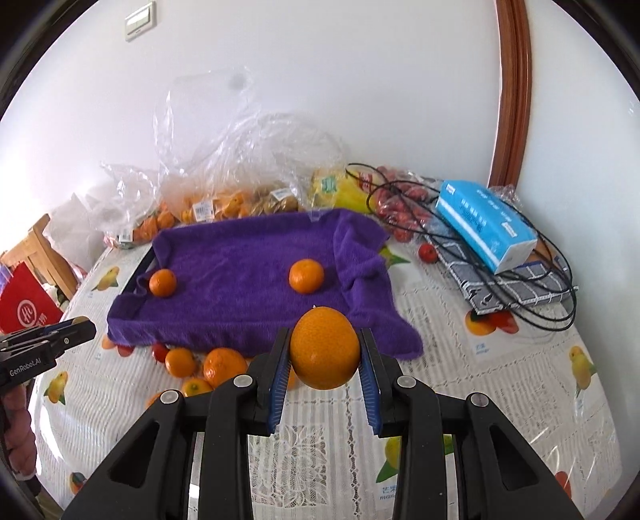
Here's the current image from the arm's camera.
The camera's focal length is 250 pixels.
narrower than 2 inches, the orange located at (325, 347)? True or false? true
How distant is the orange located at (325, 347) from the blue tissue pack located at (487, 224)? roughly 11.4 inches
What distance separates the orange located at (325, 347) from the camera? roughly 3.8 inches
